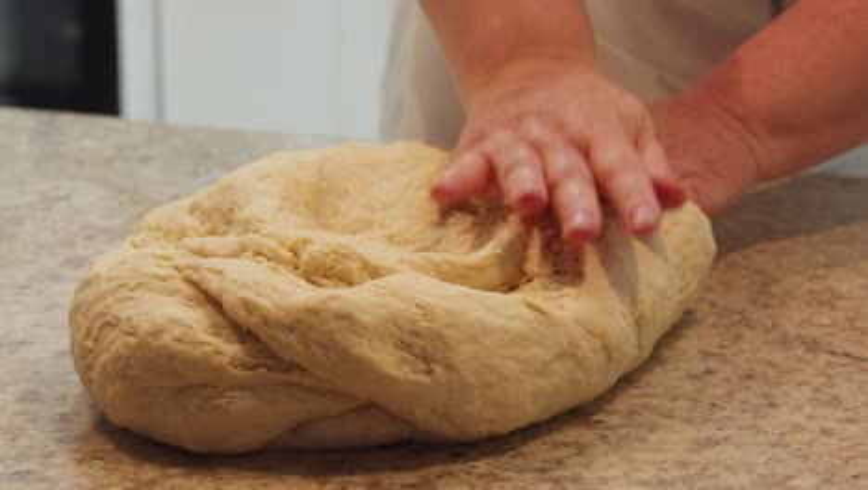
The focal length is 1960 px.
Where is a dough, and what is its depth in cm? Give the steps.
Location: (366, 310)
Opposite edges: (71, 322), (694, 294)
Apparent span = sqrt((694 - 71)^2 + (322 - 294)^2) = 624 px
Real span: about 33.0 cm
Distance from the camera = focal length * real span / apparent span = 1960 * 33.0 / 624 = 103.7 cm
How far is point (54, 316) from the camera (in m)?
1.20
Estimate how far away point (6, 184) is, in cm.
147.5
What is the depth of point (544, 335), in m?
1.04
